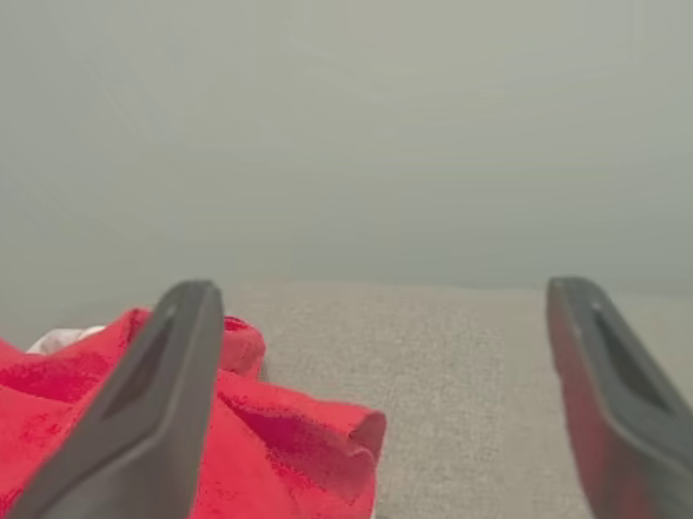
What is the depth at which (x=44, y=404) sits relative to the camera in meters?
0.26

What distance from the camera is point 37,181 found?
80.1 cm

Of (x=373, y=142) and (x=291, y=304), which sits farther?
(x=373, y=142)

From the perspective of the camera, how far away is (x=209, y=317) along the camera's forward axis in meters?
0.10

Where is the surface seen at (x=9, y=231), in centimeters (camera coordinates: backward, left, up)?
(-83.4, 33.3, 2.7)

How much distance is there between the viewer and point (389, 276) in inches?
30.77

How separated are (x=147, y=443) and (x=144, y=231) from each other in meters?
0.75

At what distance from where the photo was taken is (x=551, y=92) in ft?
2.23

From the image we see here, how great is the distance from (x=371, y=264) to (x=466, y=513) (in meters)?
0.48

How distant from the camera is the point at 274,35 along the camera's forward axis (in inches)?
27.52

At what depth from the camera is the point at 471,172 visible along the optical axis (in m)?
0.72

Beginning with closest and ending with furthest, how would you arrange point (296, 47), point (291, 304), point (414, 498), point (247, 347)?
point (414, 498) → point (247, 347) → point (291, 304) → point (296, 47)

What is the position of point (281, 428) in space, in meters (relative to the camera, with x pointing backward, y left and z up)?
(-0.275, 0.021, -0.056)

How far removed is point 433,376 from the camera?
1.307 feet

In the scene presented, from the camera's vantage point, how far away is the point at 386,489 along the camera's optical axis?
0.33 metres

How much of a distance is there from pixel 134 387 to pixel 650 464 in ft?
0.17

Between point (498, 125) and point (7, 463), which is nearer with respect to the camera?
point (7, 463)

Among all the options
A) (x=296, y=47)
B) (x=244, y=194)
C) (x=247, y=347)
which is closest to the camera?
(x=247, y=347)

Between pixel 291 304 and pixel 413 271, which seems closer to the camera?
pixel 291 304

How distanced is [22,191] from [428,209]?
1.286ft

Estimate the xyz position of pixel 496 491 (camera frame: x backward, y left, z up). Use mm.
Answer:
(-321, -60, -92)

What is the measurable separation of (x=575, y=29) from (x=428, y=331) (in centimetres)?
34.2

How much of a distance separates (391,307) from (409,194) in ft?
0.95
